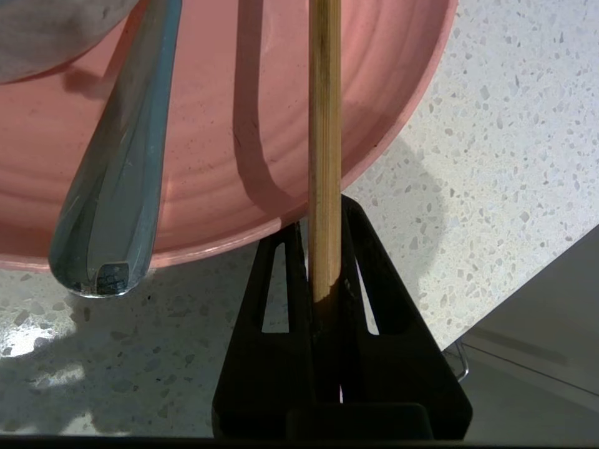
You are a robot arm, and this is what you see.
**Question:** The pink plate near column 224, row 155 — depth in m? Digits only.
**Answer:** 0.121

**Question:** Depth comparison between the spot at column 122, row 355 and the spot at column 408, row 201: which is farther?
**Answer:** spot at column 408, row 201

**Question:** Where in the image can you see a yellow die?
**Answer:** not in view

